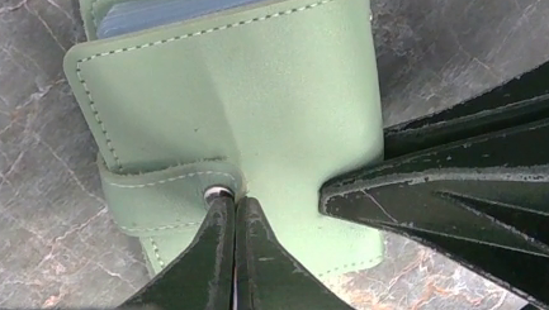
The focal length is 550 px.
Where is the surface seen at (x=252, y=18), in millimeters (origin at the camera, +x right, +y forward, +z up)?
(-5, 127, 32)

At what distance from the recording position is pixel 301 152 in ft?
0.509

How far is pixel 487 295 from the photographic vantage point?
248mm

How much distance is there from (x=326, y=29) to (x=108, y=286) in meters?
0.105

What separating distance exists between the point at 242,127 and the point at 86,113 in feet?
0.130

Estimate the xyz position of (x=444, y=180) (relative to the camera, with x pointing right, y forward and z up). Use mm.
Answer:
(45, 148, -7)

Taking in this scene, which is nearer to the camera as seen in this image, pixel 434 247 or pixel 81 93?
pixel 81 93

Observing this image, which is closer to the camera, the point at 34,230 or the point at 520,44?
the point at 34,230

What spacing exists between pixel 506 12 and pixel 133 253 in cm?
15.3

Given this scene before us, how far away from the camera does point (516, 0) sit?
197 millimetres

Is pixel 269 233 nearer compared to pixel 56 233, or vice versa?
pixel 269 233

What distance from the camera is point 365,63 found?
5.73 inches

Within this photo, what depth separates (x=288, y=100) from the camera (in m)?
0.142

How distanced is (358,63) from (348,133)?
0.069 feet

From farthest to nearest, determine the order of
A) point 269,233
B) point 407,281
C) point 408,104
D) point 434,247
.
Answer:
point 407,281 > point 408,104 > point 434,247 > point 269,233

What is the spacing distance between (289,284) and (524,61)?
16.1cm

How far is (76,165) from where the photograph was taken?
15.4cm

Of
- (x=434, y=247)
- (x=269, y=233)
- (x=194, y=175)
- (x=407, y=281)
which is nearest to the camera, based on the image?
(x=269, y=233)

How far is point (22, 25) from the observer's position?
136 millimetres

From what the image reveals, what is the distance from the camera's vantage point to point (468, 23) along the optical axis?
19.2cm

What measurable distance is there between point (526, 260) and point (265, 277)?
105 mm

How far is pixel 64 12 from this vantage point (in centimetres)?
13.9

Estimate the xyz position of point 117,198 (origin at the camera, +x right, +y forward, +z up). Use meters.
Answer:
(-0.042, 0.145, -0.011)
